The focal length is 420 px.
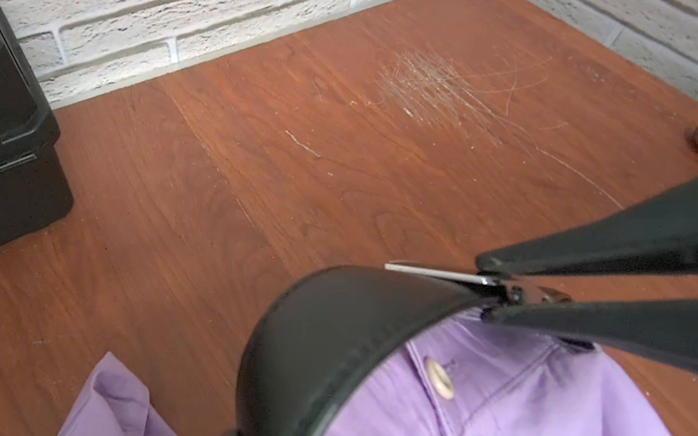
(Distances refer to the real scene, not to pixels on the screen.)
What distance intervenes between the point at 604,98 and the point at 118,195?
618 millimetres

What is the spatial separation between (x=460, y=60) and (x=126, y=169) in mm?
468

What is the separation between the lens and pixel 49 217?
0.340 metres

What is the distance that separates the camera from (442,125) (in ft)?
1.760

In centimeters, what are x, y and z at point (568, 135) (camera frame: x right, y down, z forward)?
(25.1, -9.4, 57.0)

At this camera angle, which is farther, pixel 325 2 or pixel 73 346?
pixel 325 2

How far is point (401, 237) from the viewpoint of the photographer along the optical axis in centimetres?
42.9

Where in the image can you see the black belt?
(317, 338)

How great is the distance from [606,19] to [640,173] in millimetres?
305

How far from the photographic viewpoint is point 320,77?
1.803 feet

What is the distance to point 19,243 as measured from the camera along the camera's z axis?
33.5cm

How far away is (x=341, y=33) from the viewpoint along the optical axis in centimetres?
61.4

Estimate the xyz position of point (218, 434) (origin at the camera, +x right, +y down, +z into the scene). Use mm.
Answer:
(-95, 145, 291)

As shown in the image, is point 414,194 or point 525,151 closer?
point 414,194

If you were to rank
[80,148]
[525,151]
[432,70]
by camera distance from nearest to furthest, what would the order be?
[80,148] → [525,151] → [432,70]

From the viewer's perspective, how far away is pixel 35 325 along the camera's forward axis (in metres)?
0.301

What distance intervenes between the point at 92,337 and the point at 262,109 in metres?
0.304

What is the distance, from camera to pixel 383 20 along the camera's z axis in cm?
65.1
